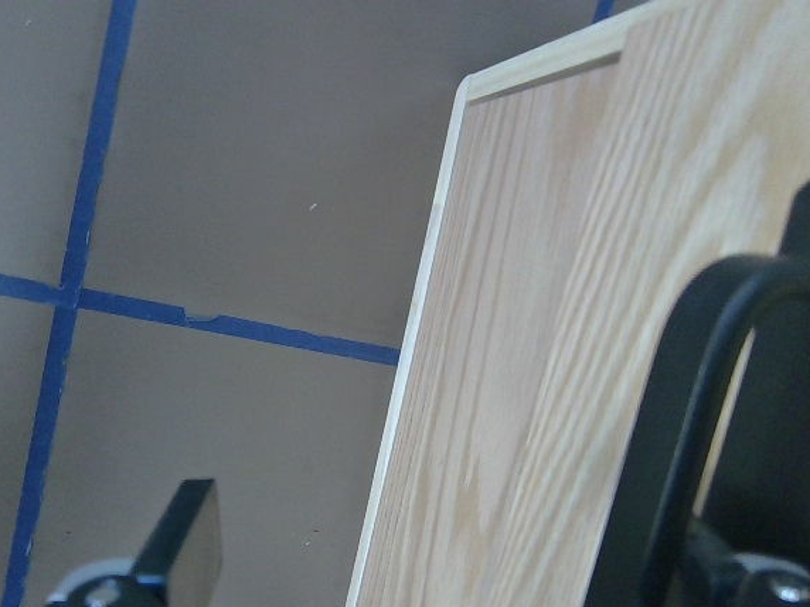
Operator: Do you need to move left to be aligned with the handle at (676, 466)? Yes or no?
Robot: No
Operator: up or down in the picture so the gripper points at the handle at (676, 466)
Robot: Up
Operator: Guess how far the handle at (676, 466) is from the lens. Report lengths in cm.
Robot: 11 cm
